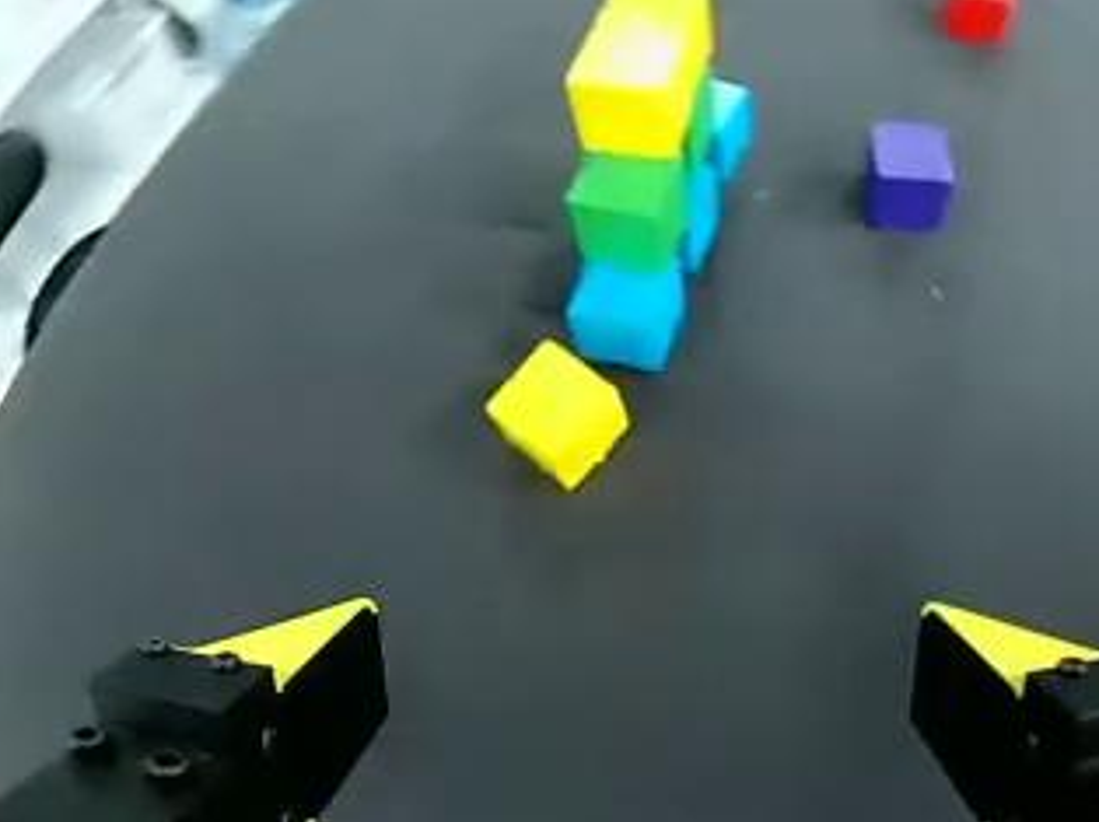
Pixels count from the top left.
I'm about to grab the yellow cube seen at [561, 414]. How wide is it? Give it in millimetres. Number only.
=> 39
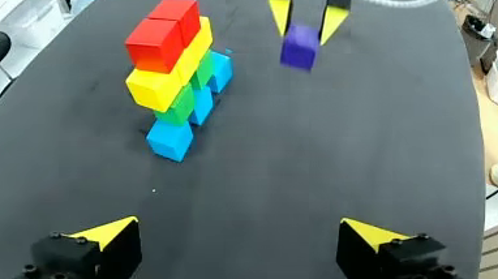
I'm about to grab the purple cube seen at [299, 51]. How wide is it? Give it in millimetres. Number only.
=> 30
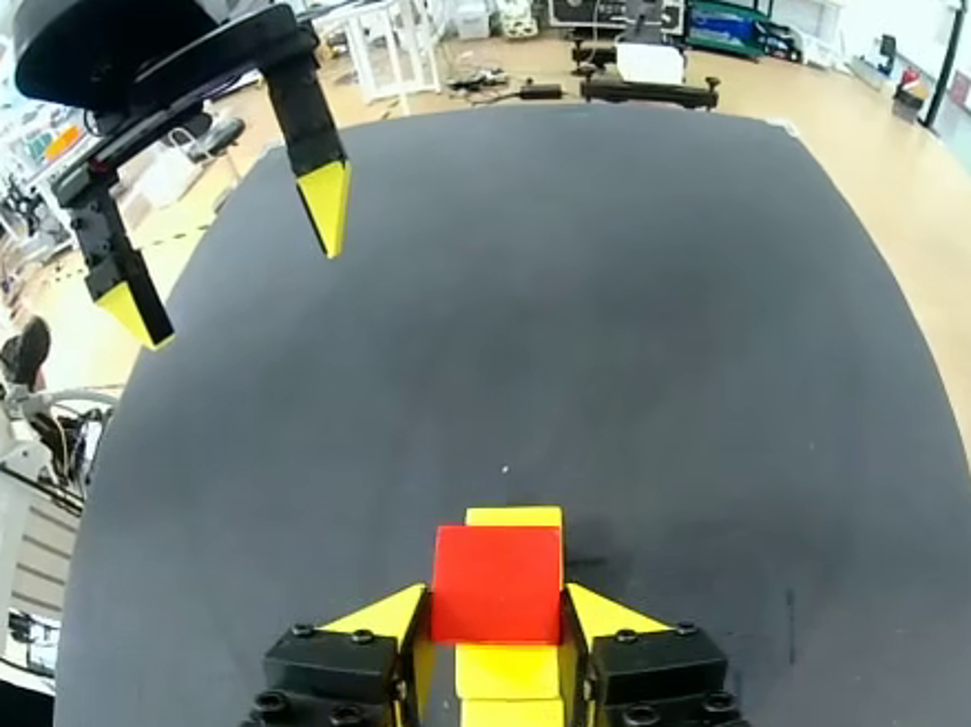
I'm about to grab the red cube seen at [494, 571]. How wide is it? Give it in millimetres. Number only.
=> 32
